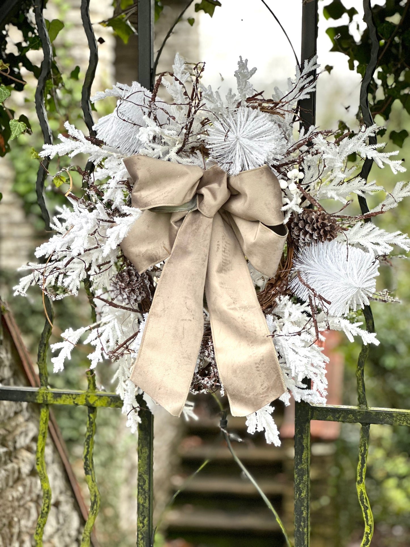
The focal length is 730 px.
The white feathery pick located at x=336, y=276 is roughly 12.4 cm across.
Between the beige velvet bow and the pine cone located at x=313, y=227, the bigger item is the beige velvet bow.
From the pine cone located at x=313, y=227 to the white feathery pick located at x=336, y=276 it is 7.9 cm.
